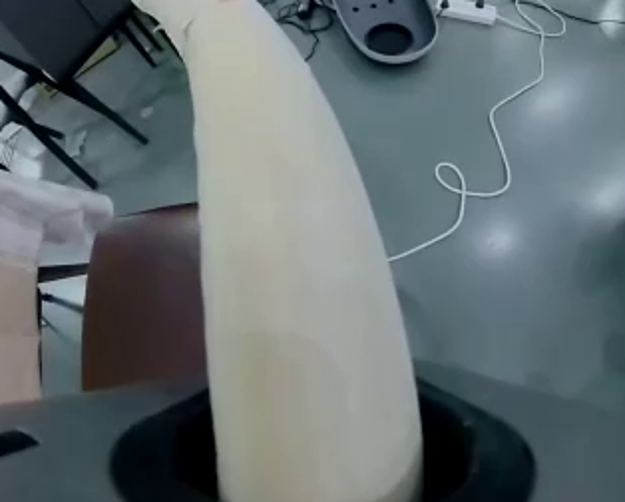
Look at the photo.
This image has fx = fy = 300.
> camera to the surface at 407,116 distance pls
Depth: 78.1 centimeters.
> how far away is the surface at 106,14 from the camera in this shot
Roughly 57.9 centimeters from the viewpoint.
> How do the surface at 66,112 and the surface at 118,174 compare, which is closer to the camera?
It's the surface at 118,174.
